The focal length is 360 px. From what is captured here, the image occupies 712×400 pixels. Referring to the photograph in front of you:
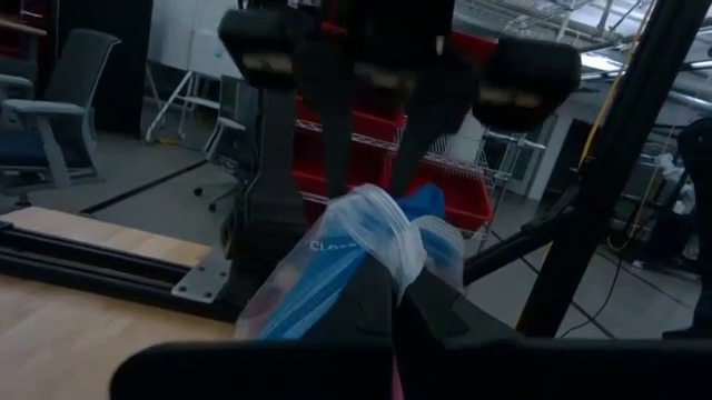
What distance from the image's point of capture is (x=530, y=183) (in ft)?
13.784

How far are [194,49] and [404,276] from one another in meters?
4.685

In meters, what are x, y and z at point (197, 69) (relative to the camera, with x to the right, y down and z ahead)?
(-1.820, -1.514, 4.051)

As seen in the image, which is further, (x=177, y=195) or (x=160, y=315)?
(x=177, y=195)

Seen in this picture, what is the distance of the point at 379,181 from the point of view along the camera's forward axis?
72.94 inches

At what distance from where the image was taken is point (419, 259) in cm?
9.4

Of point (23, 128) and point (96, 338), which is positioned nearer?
point (96, 338)

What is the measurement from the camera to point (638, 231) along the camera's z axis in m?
4.066

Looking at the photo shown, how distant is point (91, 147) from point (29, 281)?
150.3 centimetres

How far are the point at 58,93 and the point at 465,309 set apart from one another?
2.142 meters

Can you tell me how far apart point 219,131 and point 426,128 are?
275.9 centimetres

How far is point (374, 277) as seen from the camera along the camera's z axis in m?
0.084

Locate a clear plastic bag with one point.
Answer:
(367, 240)

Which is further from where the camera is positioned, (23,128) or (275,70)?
(23,128)

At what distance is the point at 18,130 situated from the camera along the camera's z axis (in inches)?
61.84

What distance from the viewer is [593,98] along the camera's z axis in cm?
402.9

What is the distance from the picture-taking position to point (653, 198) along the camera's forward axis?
3.993 m

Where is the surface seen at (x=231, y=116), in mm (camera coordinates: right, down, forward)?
(-994, -685, 2829)
